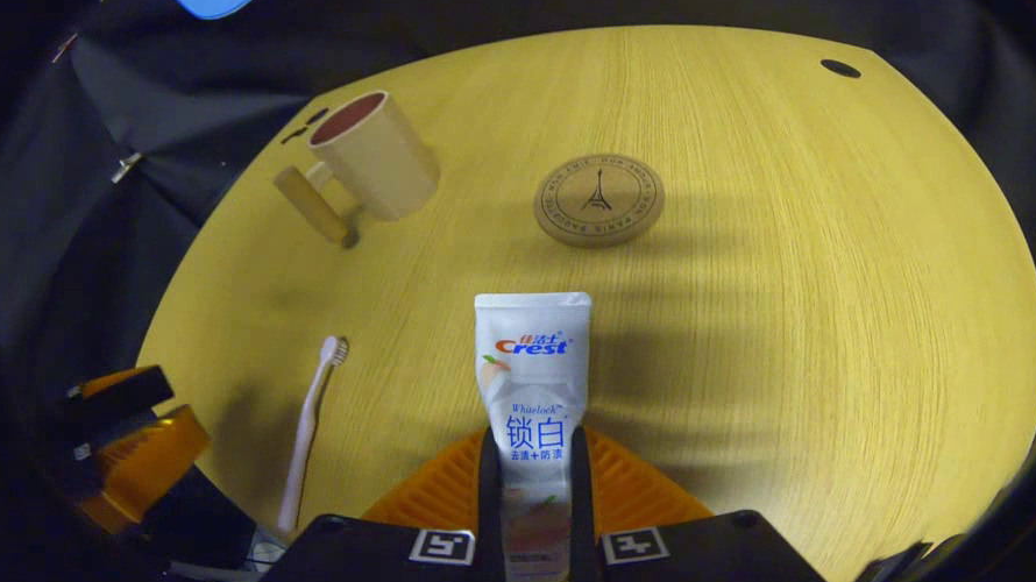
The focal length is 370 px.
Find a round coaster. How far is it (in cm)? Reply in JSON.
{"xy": [600, 201], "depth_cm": 26.6}
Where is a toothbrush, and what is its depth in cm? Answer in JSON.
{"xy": [335, 347], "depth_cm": 24.6}
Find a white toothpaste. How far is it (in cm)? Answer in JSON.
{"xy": [532, 324], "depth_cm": 13.9}
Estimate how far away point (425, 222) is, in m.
0.312
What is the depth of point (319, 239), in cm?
35.2
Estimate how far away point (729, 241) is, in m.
0.217
